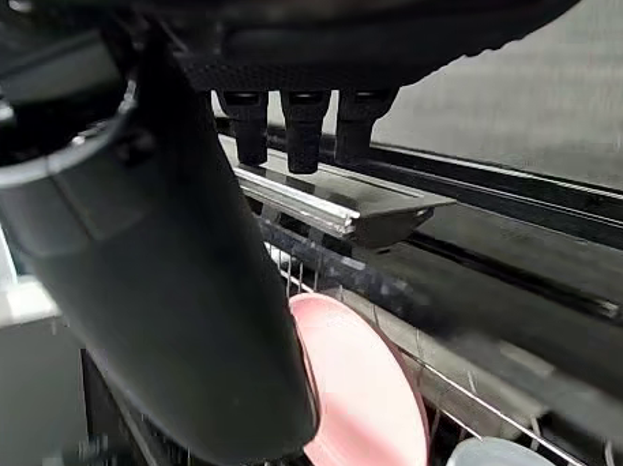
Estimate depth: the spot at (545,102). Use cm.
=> From the lens, the spot at (545,102) is about 63.6 cm away.
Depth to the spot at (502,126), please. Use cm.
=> The distance from the camera to the spot at (502,126) is 68.9 cm.
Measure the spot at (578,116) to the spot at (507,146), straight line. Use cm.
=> In the real scene, the spot at (578,116) and the spot at (507,146) are separated by 10.5 cm, point to point.
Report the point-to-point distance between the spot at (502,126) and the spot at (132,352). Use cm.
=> From the spot at (502,126) to the spot at (132,352) it is 74.0 cm.
